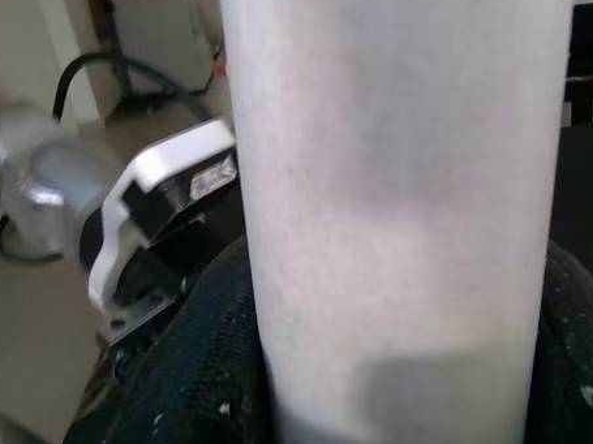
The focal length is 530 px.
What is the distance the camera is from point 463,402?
0.193ft

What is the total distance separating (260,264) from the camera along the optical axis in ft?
0.201

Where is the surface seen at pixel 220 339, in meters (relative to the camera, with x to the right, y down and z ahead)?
(-0.009, 0.014, 0.064)

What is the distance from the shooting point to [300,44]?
0.051 metres

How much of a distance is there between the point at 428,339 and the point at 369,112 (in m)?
0.024

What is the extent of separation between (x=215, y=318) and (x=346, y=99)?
0.106 feet

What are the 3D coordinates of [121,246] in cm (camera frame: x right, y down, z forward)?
(-6.8, 0.9, 21.3)

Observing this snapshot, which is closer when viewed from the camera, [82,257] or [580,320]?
[580,320]

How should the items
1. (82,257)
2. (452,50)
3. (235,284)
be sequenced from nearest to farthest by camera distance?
(452,50), (235,284), (82,257)

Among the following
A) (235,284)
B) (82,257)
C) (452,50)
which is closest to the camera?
(452,50)

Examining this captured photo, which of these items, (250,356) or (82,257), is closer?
(250,356)

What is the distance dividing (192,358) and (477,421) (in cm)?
3.3

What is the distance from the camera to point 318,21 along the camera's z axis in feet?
0.163

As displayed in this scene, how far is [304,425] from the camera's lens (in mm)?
64

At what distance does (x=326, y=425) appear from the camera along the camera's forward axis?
62 millimetres

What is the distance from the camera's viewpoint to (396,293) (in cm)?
5.4

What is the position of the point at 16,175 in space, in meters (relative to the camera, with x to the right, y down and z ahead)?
(-0.149, -0.025, 0.291)

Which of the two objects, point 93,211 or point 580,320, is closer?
point 580,320

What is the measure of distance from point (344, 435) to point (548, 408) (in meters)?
0.024

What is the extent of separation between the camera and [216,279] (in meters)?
0.073

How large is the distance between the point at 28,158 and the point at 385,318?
0.290 metres

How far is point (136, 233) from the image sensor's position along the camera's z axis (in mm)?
211

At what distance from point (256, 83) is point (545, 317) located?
0.145 ft
